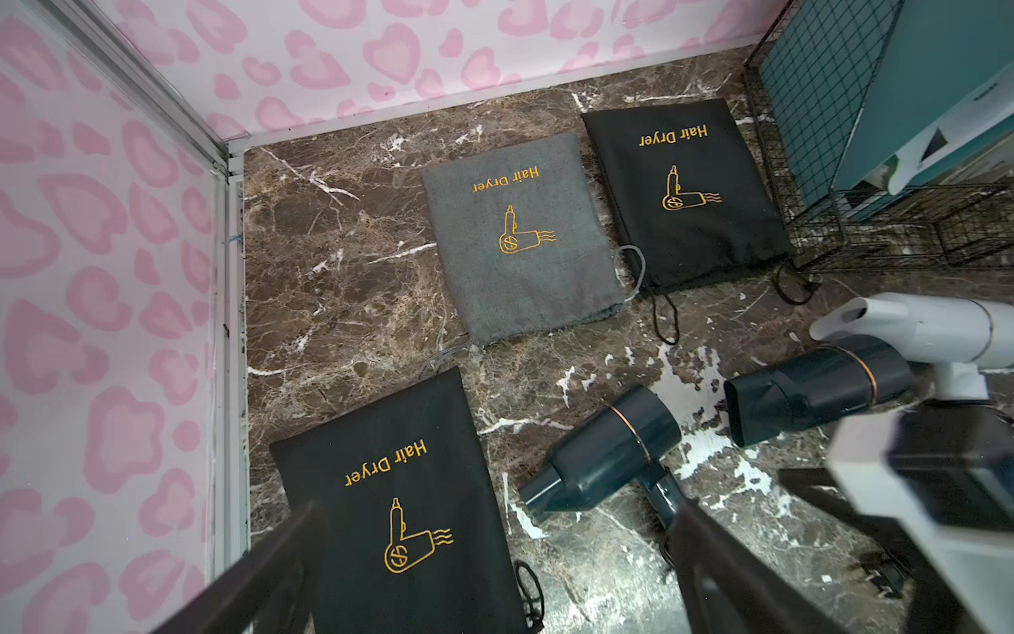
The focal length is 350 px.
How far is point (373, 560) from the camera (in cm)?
35.7
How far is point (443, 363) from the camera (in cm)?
41.2
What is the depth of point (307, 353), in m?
0.42
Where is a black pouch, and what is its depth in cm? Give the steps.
Pixel: (695, 210)
Edges: (662, 106), (717, 282)
Span in pixels = √((717 − 662)² + (282 − 106)²) = 184 px
Real span ≈ 23.0 cm
Distance from the camera = focal length × real span ÷ span in pixels = 350 × 23.0 ÷ 184 = 43.8 cm
